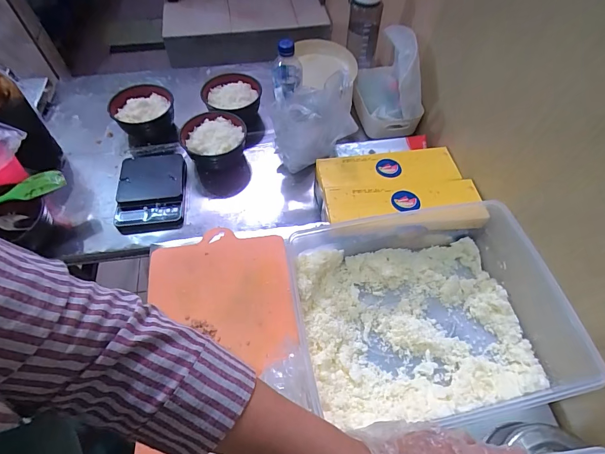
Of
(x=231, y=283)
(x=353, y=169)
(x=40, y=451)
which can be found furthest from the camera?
(x=353, y=169)

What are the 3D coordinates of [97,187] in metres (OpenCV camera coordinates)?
(-0.438, -0.084, 0.738)

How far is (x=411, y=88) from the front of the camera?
76.9 cm

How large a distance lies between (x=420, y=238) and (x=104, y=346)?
0.514 meters

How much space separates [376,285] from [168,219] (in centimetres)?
41.8

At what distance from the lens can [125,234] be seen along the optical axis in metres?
0.681

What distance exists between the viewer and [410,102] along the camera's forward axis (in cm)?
80.6

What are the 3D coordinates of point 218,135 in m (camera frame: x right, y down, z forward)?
(-0.180, -0.197, 0.744)

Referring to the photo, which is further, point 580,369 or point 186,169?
point 186,169

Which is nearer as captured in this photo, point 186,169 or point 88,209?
point 88,209

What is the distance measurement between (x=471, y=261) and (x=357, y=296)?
222 mm

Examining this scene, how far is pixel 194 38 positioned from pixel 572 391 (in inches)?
66.61

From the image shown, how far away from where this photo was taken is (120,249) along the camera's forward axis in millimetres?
669

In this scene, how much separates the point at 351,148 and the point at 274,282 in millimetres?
364

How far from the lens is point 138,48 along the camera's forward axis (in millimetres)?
2033

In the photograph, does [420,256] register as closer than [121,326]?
No

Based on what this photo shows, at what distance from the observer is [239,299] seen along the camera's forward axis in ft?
1.952

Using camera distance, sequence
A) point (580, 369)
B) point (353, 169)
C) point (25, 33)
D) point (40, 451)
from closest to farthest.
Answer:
1. point (40, 451)
2. point (580, 369)
3. point (353, 169)
4. point (25, 33)

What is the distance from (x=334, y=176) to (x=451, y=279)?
289 millimetres

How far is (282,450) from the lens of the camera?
0.280 meters

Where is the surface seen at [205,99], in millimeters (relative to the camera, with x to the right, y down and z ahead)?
(-232, -304, 823)

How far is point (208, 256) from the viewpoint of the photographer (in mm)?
626

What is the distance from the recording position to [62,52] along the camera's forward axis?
174.3 cm
